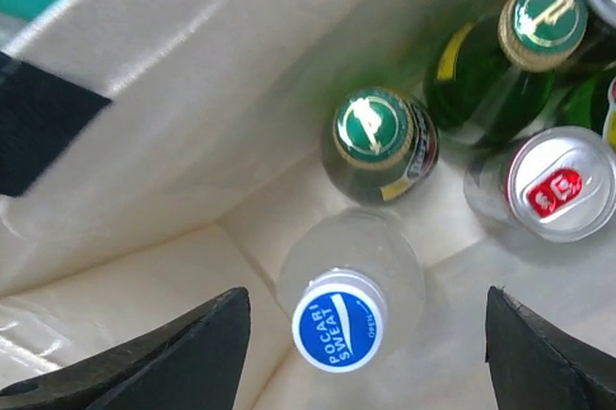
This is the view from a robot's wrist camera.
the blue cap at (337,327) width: 2.9 centimeters
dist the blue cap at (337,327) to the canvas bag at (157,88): 8.7 centimeters
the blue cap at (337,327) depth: 15.8 centimeters
